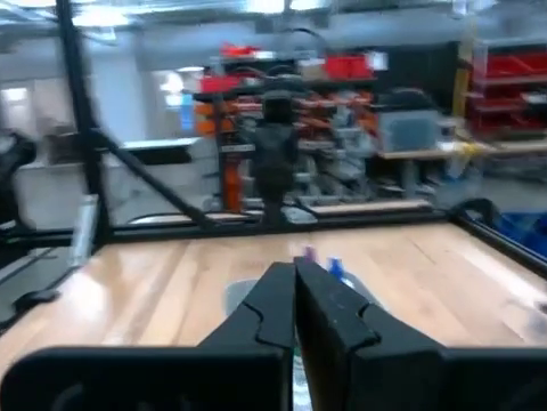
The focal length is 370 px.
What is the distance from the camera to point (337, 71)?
2.22m

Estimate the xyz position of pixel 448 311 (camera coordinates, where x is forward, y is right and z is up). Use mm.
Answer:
(457, 212, -128)

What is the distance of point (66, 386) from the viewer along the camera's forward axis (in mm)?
34

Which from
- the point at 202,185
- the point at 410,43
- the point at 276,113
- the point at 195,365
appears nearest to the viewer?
the point at 195,365

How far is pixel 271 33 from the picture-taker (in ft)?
14.87

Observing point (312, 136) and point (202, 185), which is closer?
point (312, 136)

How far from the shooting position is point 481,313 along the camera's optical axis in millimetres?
448

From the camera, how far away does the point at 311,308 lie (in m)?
0.08

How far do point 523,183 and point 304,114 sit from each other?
2793 millimetres

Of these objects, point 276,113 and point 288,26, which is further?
point 288,26

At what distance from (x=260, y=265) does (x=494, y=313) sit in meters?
0.33

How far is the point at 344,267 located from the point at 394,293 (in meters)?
0.10

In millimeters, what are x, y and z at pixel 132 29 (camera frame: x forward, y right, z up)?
(4451, -1735, 2166)

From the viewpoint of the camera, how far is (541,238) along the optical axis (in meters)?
2.28

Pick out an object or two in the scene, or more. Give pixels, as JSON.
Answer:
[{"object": "bottles", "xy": [335, 267]}]

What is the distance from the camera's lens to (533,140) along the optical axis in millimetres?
2399

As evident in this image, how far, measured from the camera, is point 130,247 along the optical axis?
2.379ft

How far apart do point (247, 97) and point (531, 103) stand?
2.98 meters
